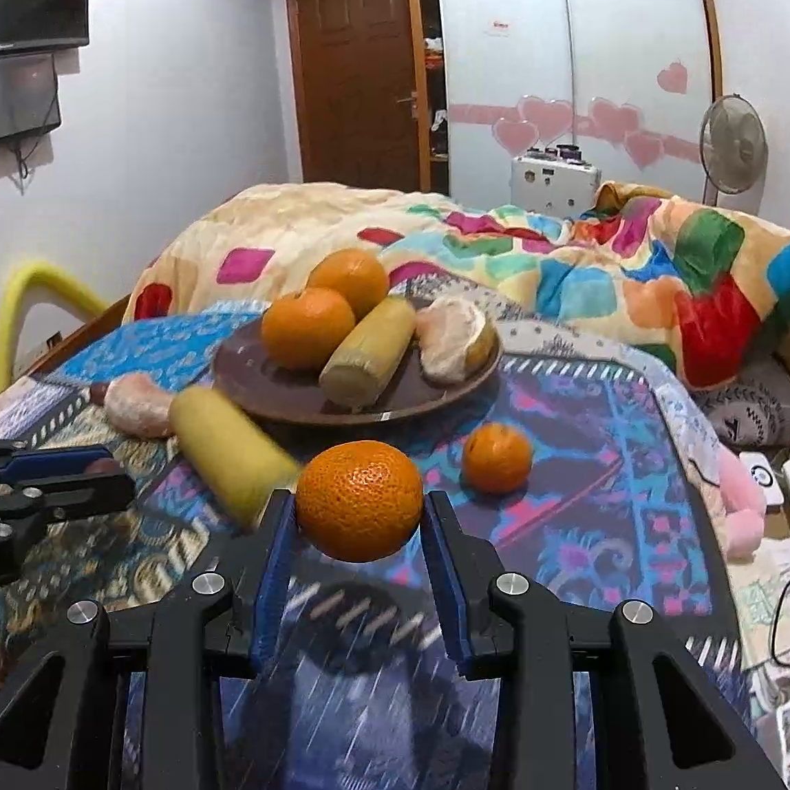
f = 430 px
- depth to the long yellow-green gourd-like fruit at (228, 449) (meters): 0.18
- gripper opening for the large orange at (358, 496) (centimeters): 3
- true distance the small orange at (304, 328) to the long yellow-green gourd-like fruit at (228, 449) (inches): 4
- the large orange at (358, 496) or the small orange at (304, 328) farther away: small orange
